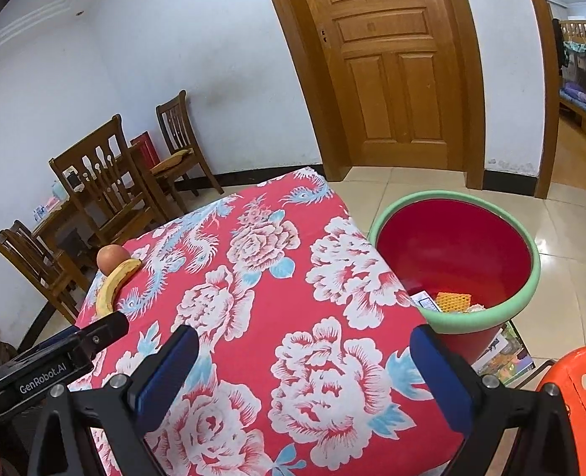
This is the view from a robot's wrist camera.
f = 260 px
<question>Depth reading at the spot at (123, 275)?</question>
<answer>404mm</answer>
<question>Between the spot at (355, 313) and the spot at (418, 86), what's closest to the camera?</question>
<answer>the spot at (355, 313)</answer>
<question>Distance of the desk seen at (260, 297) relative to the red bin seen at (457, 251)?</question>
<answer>359mm</answer>
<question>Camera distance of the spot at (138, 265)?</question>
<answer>430mm</answer>
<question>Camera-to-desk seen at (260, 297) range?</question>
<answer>294mm</answer>
